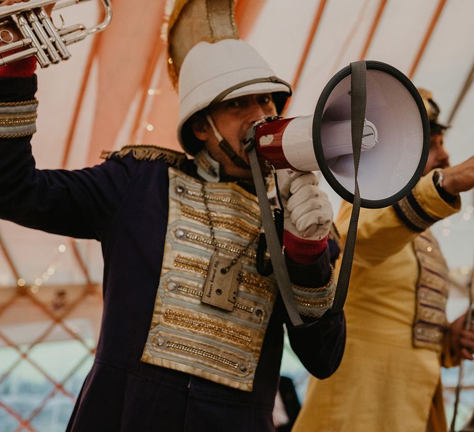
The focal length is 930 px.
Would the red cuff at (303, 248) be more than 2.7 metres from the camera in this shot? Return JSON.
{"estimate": false}
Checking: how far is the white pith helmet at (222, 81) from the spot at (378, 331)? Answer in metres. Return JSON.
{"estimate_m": 0.77}
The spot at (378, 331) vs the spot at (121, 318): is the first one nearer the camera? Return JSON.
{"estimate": false}
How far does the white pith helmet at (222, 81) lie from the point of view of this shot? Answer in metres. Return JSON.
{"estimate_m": 1.93}
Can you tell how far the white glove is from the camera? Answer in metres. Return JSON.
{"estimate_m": 1.76}
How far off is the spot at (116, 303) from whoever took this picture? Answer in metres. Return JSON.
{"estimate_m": 1.82}
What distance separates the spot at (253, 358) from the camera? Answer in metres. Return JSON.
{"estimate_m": 1.84}
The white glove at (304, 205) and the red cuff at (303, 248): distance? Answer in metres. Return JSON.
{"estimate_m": 0.10}
